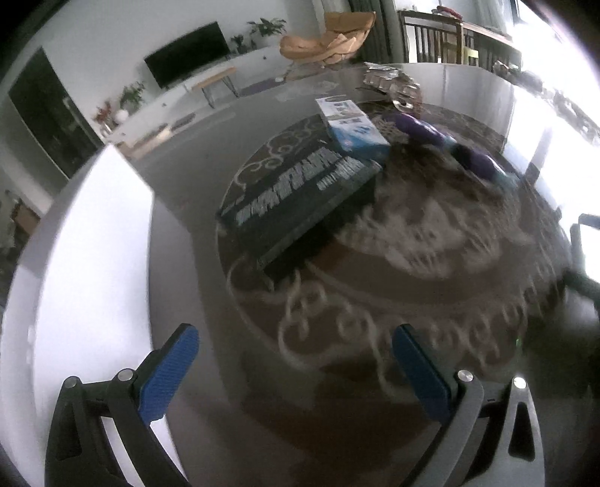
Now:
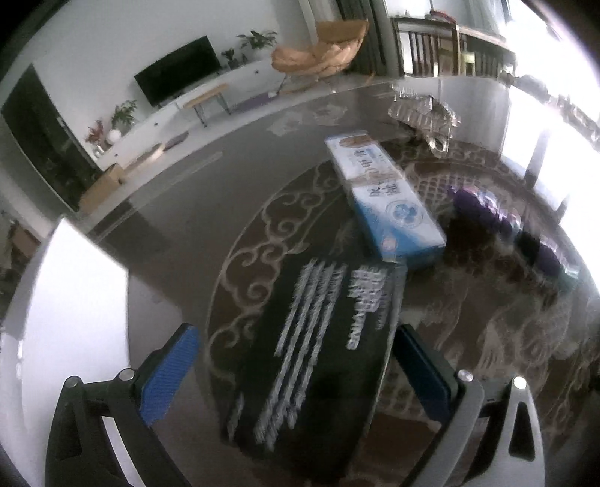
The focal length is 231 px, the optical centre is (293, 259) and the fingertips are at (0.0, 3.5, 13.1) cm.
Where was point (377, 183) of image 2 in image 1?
[346, 118]
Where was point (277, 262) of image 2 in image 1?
[275, 166]
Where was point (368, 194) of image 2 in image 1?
[338, 123]
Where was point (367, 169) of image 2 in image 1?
[341, 112]
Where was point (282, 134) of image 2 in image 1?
[284, 100]
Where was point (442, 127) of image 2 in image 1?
[403, 88]
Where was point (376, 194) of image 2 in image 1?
[344, 122]
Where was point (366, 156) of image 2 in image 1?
[342, 106]
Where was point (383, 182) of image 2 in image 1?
[350, 117]
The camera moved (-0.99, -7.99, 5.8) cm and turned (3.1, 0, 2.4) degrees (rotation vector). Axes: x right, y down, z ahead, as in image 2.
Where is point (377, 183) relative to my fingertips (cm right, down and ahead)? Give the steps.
Match in image 1: (346, 118)
Lens distortion: too large to triangulate
Depth by eye ≈ 14.3 cm
Right of the camera ≈ 5.7 cm
Down from the camera ≈ -5.1 cm
From the fingertips = (right, down, depth) - fingertips = (5.7, -5.1, 14.3) - (0.0, 3.5, 13.1) = (5.7, -8.6, 1.2) cm
Between the fingers? no
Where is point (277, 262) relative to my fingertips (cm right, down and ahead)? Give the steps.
Match in image 1: (275, 166)
Lens distortion: too large to triangulate
Depth by eye ≈ 16.0 cm
Right of the camera = (x - centre x) * depth / focal length = (277 - 293) * 16.0 / 231 = -1.1 cm
Down from the camera = (y - centre y) * depth / focal length = (262 - 259) * 16.0 / 231 = 0.2 cm
From the fingertips = (right, down, depth) - fingertips = (-1.1, 0.2, 16.0) - (0.0, 3.5, 13.1) = (-1.1, -3.3, 2.9) cm
Between the fingers? no
